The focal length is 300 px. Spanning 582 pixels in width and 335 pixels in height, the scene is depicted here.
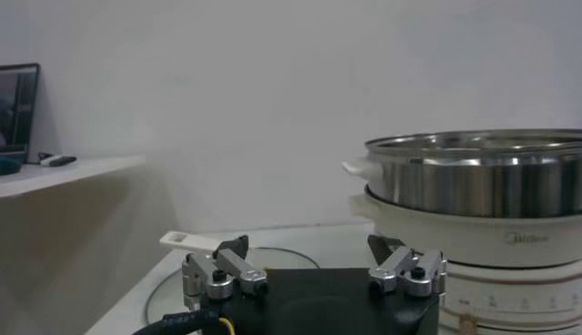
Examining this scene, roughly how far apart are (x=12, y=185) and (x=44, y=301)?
61.9cm

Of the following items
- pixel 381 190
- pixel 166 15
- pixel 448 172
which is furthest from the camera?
pixel 166 15

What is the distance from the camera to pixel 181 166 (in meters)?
0.727

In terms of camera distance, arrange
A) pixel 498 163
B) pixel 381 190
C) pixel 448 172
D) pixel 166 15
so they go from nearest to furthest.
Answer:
pixel 498 163, pixel 448 172, pixel 381 190, pixel 166 15

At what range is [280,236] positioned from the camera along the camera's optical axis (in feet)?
2.267

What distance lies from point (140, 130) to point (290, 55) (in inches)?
15.63

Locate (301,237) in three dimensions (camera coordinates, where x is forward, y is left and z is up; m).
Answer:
(0.684, -0.017, -0.152)

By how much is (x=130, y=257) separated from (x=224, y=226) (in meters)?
0.266

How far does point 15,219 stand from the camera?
757 mm

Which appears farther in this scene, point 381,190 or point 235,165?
point 235,165

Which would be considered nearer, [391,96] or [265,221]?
[391,96]

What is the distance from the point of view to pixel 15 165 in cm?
48.7

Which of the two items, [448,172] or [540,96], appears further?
[540,96]

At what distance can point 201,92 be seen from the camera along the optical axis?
693mm

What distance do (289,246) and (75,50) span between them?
2.166 ft

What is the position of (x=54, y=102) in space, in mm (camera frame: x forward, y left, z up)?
(704, 571, 161)

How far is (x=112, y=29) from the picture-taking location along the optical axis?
0.670 meters

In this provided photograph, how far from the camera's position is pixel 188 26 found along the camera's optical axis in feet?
2.184

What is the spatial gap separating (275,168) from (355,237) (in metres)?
0.242

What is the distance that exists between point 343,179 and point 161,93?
475 mm

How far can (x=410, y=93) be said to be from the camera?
26.84 inches

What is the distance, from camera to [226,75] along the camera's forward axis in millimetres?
684

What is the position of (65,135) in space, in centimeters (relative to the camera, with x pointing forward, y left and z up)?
(71.8, 55.6, 8.5)
